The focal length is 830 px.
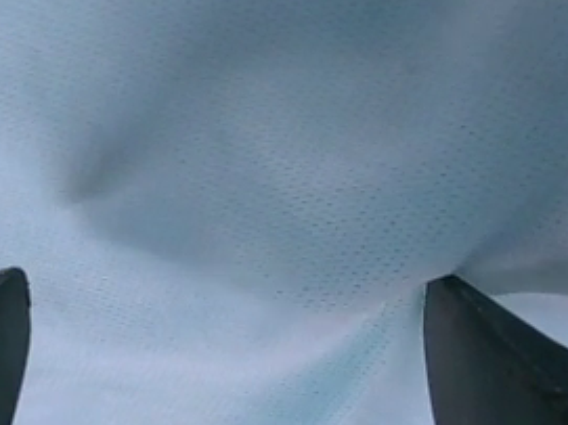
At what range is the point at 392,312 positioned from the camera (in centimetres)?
16.6

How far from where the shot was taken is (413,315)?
0.166 m

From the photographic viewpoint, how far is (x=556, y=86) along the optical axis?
13.0 cm

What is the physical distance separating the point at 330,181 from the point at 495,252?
0.034 meters

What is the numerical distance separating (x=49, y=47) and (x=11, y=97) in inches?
0.54

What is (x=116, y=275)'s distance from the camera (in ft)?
0.553

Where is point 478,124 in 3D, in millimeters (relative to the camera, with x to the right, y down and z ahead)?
(32, -14, 136)

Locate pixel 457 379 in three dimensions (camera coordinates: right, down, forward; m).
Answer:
(0.026, 0.025, 0.124)

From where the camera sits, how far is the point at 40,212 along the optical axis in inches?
6.29

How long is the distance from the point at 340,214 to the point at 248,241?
1.9cm

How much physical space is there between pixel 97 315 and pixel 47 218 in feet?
0.090

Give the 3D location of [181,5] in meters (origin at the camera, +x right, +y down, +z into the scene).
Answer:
(-0.016, -0.033, 0.128)

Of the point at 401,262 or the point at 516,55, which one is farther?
the point at 401,262

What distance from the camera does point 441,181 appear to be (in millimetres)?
144

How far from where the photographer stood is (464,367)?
121 mm

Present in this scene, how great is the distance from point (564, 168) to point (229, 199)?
59 millimetres

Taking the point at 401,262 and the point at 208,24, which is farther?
the point at 401,262

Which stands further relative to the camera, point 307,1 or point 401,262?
point 401,262

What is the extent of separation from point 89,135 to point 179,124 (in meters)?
0.017

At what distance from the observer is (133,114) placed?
14.2cm

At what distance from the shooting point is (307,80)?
0.134m
